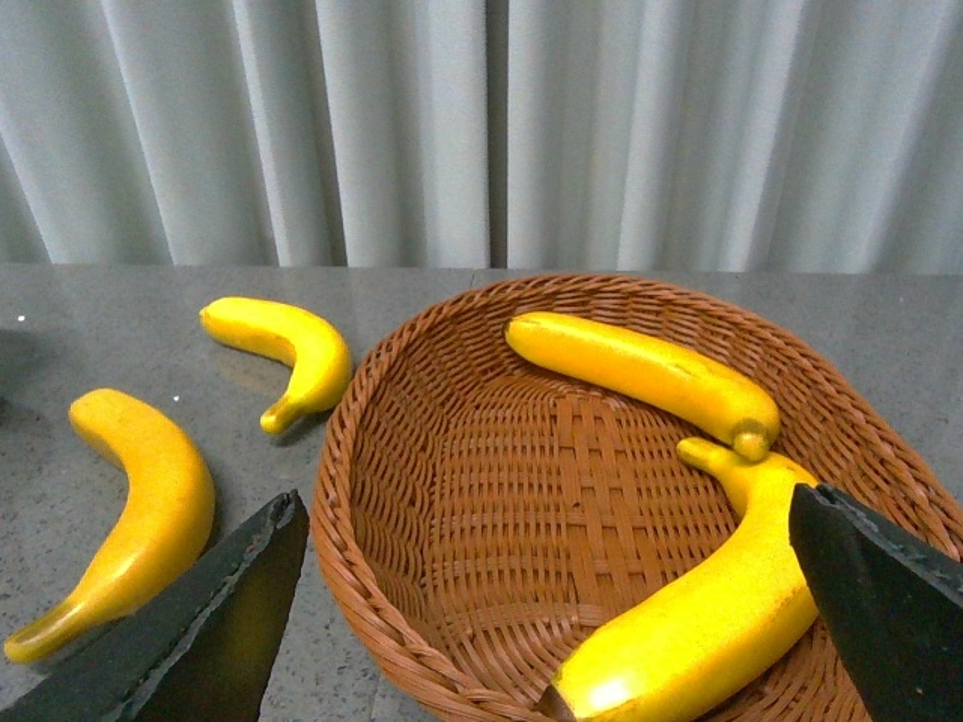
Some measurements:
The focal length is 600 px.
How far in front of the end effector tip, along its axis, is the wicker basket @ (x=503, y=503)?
156 mm.
